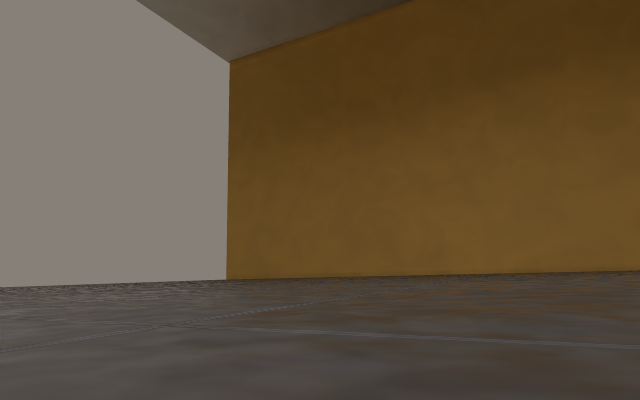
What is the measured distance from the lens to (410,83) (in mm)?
4415

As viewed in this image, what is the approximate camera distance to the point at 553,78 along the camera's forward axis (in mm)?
3766

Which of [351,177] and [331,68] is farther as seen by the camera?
[331,68]

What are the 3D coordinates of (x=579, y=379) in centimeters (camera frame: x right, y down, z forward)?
(8.2, 5.7, 12.8)

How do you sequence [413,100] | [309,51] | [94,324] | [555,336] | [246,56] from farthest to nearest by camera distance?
1. [246,56]
2. [309,51]
3. [413,100]
4. [94,324]
5. [555,336]

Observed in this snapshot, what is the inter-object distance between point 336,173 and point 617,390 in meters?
4.57

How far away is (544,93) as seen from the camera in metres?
3.78

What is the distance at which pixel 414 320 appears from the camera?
0.29 meters

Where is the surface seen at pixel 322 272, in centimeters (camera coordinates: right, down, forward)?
(2.8, 81.8, 456.5)

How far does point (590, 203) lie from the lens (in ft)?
11.44

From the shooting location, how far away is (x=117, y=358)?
7.17 inches

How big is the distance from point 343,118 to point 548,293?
14.122ft

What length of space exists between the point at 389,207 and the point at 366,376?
4238 millimetres

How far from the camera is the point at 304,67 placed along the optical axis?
201.05 inches

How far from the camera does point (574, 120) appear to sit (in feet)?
11.93

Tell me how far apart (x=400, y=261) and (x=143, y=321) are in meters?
4.00

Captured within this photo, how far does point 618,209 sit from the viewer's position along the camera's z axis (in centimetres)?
338.8

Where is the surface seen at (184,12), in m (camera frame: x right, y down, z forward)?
(-1.561, -2.160, 4.659)

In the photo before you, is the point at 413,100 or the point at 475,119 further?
the point at 413,100

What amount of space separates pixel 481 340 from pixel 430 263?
13.124ft

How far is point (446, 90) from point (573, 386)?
175.04 inches

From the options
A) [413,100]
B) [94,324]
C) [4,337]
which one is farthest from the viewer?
[413,100]

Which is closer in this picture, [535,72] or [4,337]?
[4,337]
